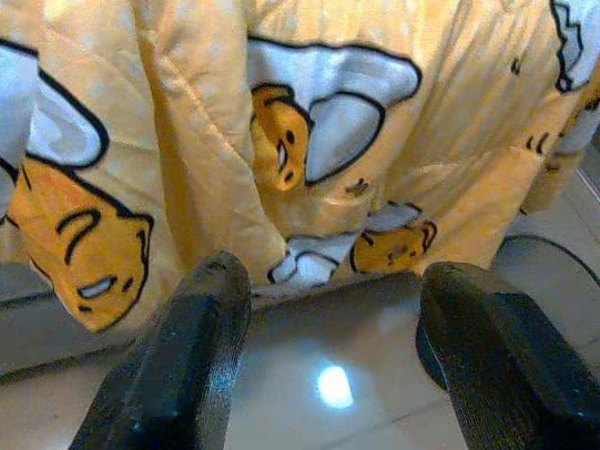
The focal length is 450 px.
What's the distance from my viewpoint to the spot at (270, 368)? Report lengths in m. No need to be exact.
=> From where the picture was taken, the spot at (270, 368) is about 0.80m away.
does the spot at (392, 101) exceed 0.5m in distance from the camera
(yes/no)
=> No
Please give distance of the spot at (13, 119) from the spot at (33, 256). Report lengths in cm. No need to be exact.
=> Measured point to point, the spot at (13, 119) and the spot at (33, 256) are 10cm apart.
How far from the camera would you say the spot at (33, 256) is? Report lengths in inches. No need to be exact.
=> The range from the camera to the spot at (33, 256) is 14in.
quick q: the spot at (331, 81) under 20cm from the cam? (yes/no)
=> No
